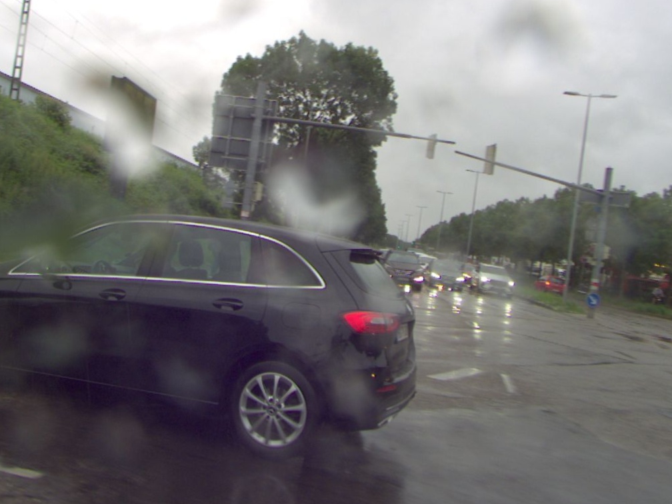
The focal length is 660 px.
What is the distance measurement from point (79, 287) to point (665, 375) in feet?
34.0

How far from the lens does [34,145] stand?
22211 mm

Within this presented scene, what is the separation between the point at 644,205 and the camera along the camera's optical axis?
53.2 m

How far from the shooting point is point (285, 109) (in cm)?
3944

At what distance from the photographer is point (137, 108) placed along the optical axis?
25561mm

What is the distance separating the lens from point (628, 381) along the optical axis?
10704mm

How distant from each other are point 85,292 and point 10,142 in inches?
664

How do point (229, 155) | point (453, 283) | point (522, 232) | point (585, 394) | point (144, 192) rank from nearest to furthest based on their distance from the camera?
point (585, 394), point (229, 155), point (144, 192), point (453, 283), point (522, 232)

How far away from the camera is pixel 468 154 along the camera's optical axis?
27076mm

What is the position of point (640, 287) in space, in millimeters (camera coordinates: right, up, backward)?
(30173, -3380, -72435)

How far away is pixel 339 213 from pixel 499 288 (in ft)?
133

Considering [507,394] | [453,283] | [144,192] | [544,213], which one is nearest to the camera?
[507,394]

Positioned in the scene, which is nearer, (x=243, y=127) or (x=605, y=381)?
(x=605, y=381)

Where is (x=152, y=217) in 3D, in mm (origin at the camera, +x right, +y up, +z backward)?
(-7131, 1286, -24687)

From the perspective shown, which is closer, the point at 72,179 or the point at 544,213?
the point at 72,179

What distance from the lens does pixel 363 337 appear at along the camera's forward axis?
166 inches

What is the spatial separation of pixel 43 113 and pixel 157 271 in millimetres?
27186

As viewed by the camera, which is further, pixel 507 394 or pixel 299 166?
pixel 299 166

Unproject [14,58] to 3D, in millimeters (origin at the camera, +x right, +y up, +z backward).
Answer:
(-14940, 8696, -28543)

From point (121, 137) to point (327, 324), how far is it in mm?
22097

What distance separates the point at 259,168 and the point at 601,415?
52.1 ft

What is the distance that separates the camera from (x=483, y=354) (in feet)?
39.1

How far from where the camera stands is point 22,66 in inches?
1129
